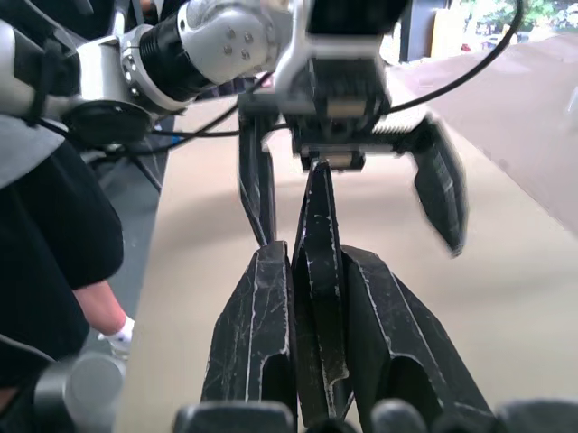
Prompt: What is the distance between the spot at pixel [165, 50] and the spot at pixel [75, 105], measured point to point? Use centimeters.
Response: They're about 8.3 centimeters apart.

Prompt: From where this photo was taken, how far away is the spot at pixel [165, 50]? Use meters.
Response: Estimated at 0.252 meters.

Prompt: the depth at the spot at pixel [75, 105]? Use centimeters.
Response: About 26.7 centimeters from the camera.

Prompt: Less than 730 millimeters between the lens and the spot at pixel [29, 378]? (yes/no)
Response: Yes.

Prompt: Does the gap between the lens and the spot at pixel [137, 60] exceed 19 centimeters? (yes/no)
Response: Yes.

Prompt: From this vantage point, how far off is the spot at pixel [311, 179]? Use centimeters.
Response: The camera is 9.2 centimeters from the spot at pixel [311, 179].

